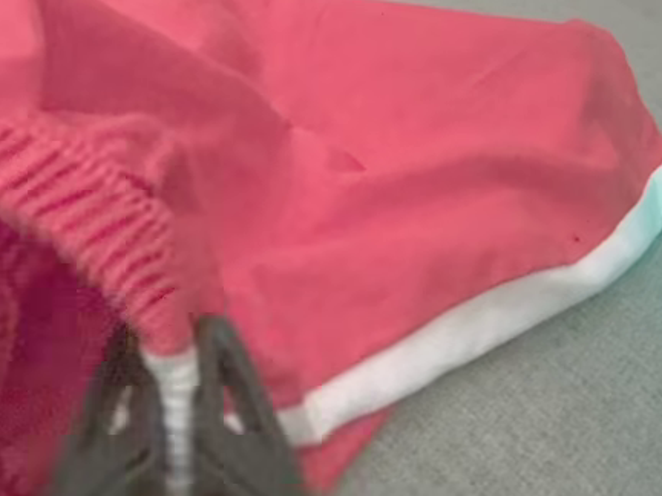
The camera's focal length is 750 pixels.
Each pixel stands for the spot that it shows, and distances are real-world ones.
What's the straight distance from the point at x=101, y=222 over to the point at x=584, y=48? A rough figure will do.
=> 226 mm
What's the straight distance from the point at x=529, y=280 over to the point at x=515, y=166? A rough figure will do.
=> 36 mm
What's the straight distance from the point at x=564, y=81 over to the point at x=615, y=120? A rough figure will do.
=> 27 mm
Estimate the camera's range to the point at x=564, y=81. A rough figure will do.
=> 262 mm
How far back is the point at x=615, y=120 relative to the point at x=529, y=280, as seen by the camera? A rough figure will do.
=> 69 mm
